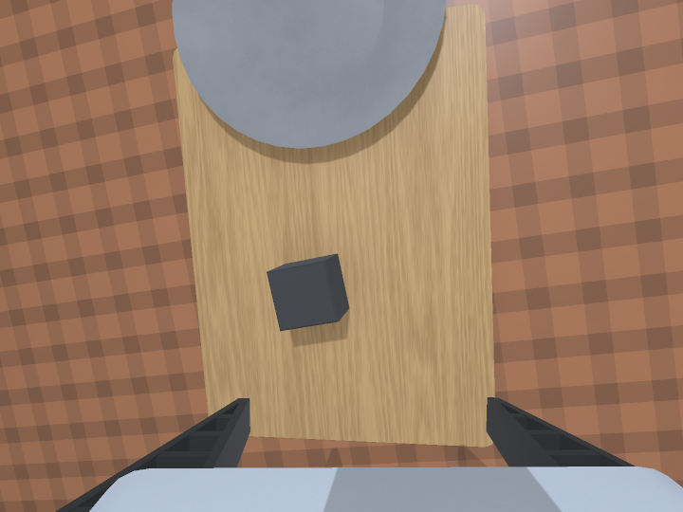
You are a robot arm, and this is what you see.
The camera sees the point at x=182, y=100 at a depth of 33 centimetres.
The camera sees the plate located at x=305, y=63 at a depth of 31 centimetres.
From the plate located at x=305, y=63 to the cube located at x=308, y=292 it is 15 centimetres.
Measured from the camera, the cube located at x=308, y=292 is 29 centimetres away.
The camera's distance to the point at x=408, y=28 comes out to 29 centimetres.
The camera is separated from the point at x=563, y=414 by 31 centimetres.
